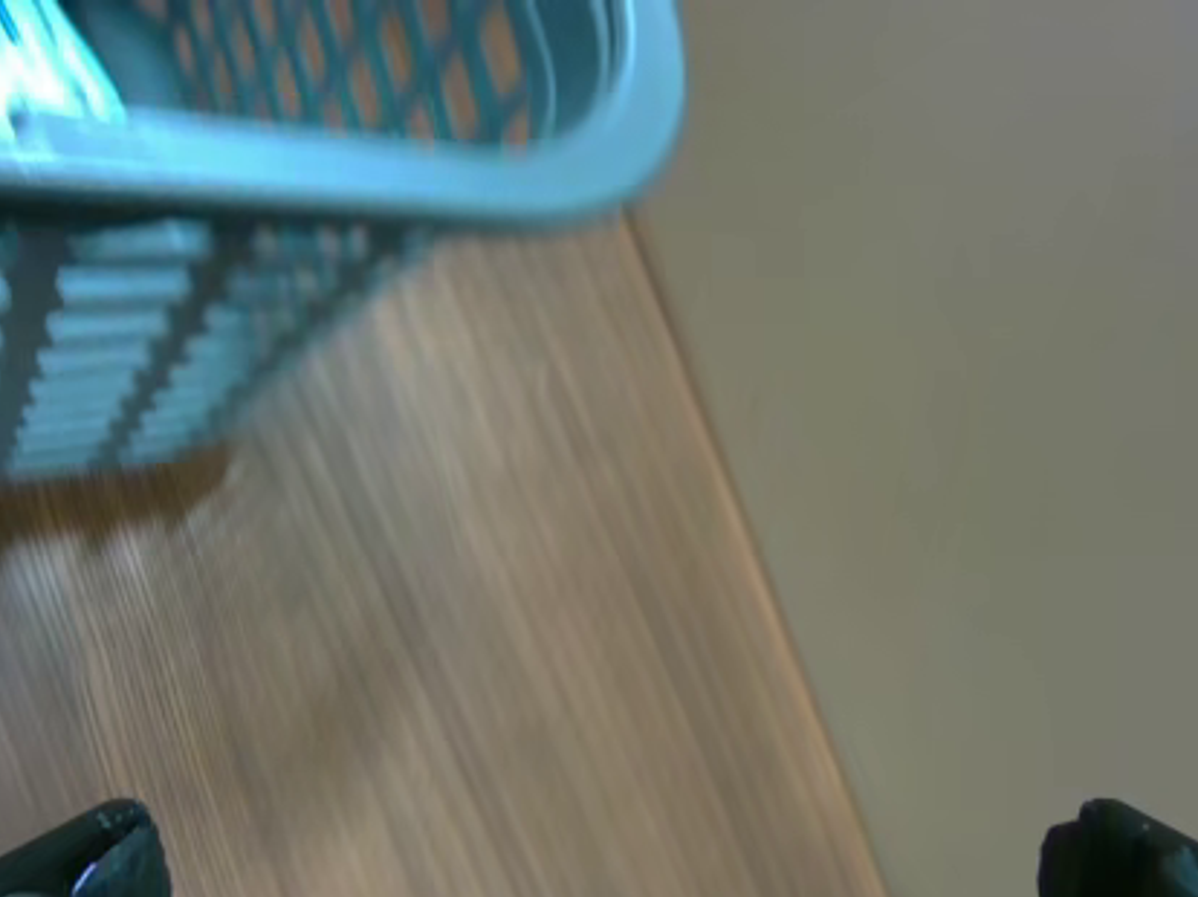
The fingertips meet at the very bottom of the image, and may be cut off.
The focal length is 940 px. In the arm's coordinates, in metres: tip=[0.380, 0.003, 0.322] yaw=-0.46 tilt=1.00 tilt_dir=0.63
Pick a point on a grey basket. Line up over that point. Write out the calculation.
Grey basket: at (56, 287)
Where the gripper would land: (93, 884)
Gap right in the picture: about -0.060 m
Gap up in the picture: about 0.115 m
Picture right, in the arm's axes = (cos(yaw), sin(yaw)) = (cos(-0.46), sin(-0.46)) = (0.896, -0.444)
Picture up, in the arm's axes = (-sin(yaw), cos(yaw)) = (0.444, 0.896)
Move = gap right * picture right + gap up * picture up = -0.060 * (0.896, -0.444) + 0.115 * (0.444, 0.896) = (-0.003, 0.130) m
Goal = tip + move = (0.380, 0.003) + (-0.003, 0.130) = (0.377, 0.133) m
Length of the move = sqrt((-0.003)^2 + 0.130^2) = 0.130 m
Lined up to begin with (within 0.02 m)? 0.130 >= 0.02, so no
